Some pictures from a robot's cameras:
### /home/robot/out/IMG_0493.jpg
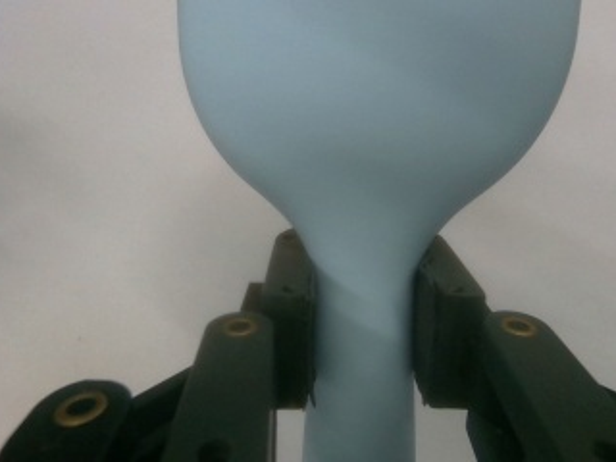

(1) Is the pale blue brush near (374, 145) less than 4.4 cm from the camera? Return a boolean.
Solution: False
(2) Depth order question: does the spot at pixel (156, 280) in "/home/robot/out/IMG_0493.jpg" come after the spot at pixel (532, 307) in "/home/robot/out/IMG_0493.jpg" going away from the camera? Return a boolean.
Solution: True
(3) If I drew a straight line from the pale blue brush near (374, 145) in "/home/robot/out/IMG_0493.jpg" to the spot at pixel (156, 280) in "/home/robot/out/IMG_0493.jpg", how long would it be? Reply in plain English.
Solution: In the real scene, the pale blue brush near (374, 145) in "/home/robot/out/IMG_0493.jpg" and the spot at pixel (156, 280) in "/home/robot/out/IMG_0493.jpg" are separated by 18 cm, point to point.
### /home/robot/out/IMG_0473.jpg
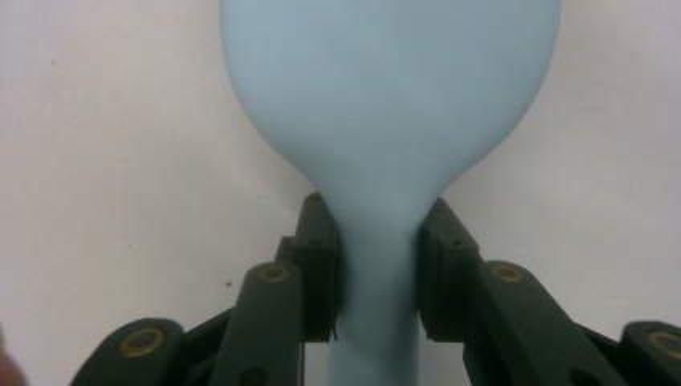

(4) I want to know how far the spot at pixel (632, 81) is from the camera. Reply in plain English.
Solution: The camera sees the spot at pixel (632, 81) at a depth of 14 cm.
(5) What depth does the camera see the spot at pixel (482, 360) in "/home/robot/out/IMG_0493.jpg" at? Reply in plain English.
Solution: Judging by eye, the spot at pixel (482, 360) in "/home/robot/out/IMG_0493.jpg" is 7 cm from the camera.
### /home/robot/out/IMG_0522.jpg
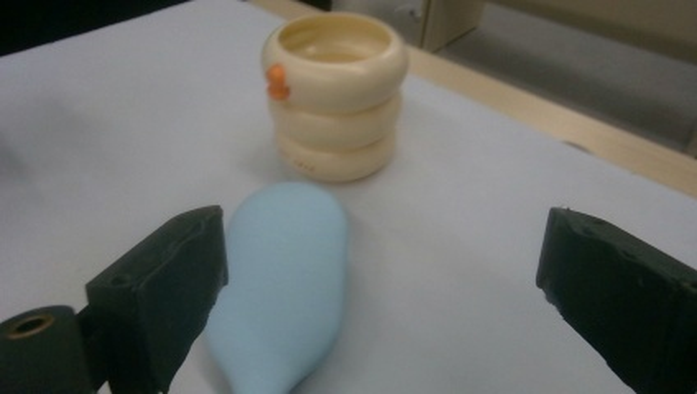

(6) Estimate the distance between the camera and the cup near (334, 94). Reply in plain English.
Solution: In this image, the depth of the cup near (334, 94) is roughly 23 cm.
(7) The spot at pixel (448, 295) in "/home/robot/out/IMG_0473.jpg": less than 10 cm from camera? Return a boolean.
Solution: True
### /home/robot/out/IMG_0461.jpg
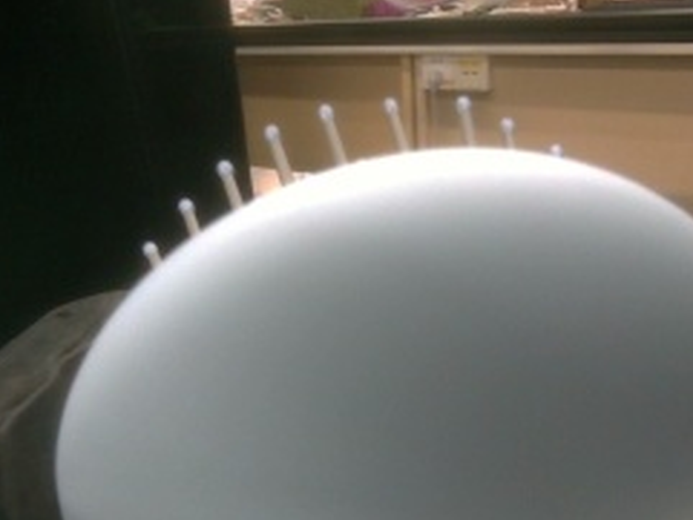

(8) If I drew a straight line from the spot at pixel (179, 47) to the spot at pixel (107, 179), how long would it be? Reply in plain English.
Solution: Going straight from the spot at pixel (179, 47) to the spot at pixel (107, 179) covers 32 cm.
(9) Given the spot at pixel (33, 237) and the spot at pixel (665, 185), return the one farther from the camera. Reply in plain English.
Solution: Between the spot at pixel (33, 237) and the spot at pixel (665, 185), the object deeper in the scene is the spot at pixel (665, 185).
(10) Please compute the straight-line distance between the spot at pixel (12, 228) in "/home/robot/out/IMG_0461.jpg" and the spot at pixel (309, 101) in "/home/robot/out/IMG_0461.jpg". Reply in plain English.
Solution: A string stretched from the spot at pixel (12, 228) in "/home/robot/out/IMG_0461.jpg" to the spot at pixel (309, 101) in "/home/robot/out/IMG_0461.jpg" would measure 93 cm.
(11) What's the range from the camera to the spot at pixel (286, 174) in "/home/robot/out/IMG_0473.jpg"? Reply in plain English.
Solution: The camera depth at the spot at pixel (286, 174) in "/home/robot/out/IMG_0473.jpg" is 15 cm.
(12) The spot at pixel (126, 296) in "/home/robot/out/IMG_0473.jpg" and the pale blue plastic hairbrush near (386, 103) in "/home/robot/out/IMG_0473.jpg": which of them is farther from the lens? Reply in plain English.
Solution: Between the pale blue plastic hairbrush near (386, 103) in "/home/robot/out/IMG_0473.jpg" and the spot at pixel (126, 296) in "/home/robot/out/IMG_0473.jpg", the one that lies farther from the camera is the spot at pixel (126, 296) in "/home/robot/out/IMG_0473.jpg".
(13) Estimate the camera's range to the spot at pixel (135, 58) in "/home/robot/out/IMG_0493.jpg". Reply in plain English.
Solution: The z-distance from the camera to the spot at pixel (135, 58) in "/home/robot/out/IMG_0493.jpg" is 31 cm.
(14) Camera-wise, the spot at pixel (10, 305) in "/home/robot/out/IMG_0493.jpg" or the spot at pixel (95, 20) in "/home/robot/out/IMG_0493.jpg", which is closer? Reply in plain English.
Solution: Of the spot at pixel (10, 305) in "/home/robot/out/IMG_0493.jpg" and the spot at pixel (95, 20) in "/home/robot/out/IMG_0493.jpg", the one in front from the camera's view is the spot at pixel (10, 305) in "/home/robot/out/IMG_0493.jpg".
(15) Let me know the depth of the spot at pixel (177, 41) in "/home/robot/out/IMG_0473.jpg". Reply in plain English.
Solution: The z-distance from the camera to the spot at pixel (177, 41) in "/home/robot/out/IMG_0473.jpg" is 15 cm.
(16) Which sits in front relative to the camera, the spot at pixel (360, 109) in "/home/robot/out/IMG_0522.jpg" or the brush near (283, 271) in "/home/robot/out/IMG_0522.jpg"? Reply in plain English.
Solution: The nearer to the camera, of the spot at pixel (360, 109) in "/home/robot/out/IMG_0522.jpg" and the brush near (283, 271) in "/home/robot/out/IMG_0522.jpg", is the brush near (283, 271) in "/home/robot/out/IMG_0522.jpg".
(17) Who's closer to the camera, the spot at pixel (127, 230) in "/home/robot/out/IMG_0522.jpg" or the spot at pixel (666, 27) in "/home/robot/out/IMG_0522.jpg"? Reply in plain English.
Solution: Of the spot at pixel (127, 230) in "/home/robot/out/IMG_0522.jpg" and the spot at pixel (666, 27) in "/home/robot/out/IMG_0522.jpg", the camera is closer to the spot at pixel (127, 230) in "/home/robot/out/IMG_0522.jpg".
